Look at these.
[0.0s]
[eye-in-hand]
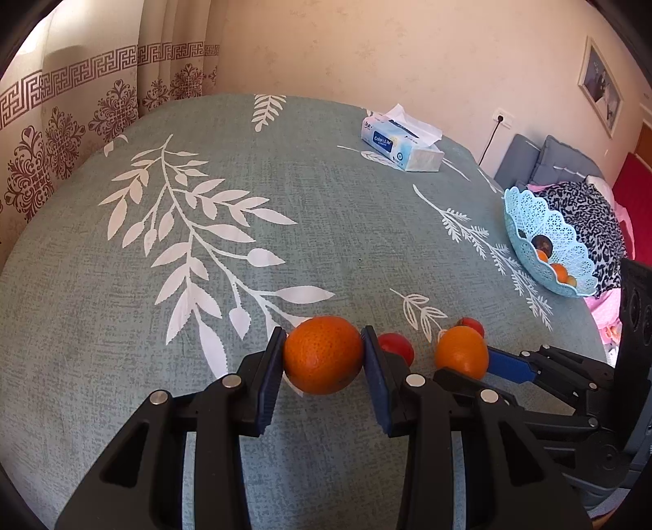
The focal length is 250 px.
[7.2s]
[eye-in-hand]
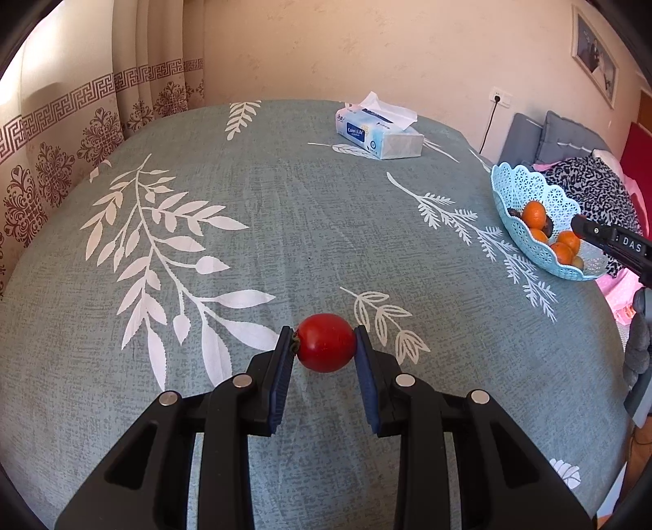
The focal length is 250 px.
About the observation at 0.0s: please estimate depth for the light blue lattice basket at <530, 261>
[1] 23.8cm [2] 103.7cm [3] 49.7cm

[1] 23.8cm

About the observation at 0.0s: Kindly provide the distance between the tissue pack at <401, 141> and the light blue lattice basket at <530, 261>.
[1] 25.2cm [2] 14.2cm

[1] 25.2cm

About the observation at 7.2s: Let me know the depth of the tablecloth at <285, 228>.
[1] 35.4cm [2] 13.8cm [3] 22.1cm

[3] 22.1cm

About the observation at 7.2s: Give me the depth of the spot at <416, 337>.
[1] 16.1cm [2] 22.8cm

[1] 16.1cm

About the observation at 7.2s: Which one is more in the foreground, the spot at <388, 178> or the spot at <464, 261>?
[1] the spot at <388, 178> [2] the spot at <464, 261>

[2] the spot at <464, 261>

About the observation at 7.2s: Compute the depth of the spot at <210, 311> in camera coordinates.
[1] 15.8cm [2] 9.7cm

[1] 15.8cm

